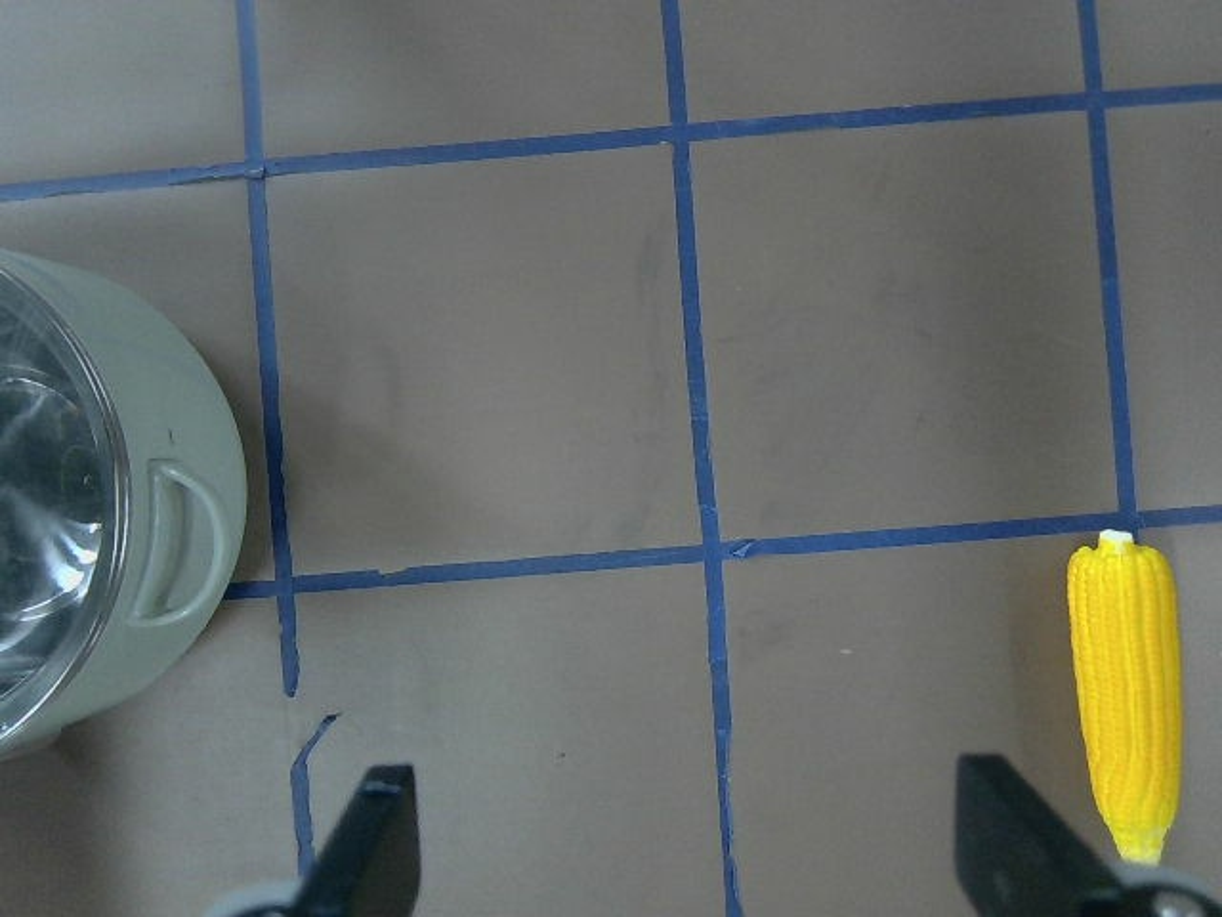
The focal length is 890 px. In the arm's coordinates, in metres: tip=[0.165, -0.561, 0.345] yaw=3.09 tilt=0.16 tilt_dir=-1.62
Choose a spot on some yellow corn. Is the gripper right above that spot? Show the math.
Yellow corn: pixel (1125, 698)
Where the gripper would land: (643, 595)
Offset right in the image ~ 0.251 m
Offset up in the image ~ -0.056 m
Image right, in the arm's axes = (cos(yaw), sin(yaw)) = (cos(3.09), sin(3.09)) = (-0.999, 0.052)
Image up, in the arm's axes = (-sin(yaw), cos(yaw)) = (-0.052, -0.999)
Move = offset right * image right + offset up * image up = 0.251 * (-0.999, 0.052) + (-0.056) * (-0.052, -0.999) = (-0.248, 0.069) m
Target = tip + move = (0.165, -0.561) + (-0.248, 0.069) = (-0.083, -0.492) m
Length of the move = sqrt((-0.248)**2 + 0.069**2) = 0.257 m
Lined up (within 0.02 m)? 0.257 >= 0.02, so no
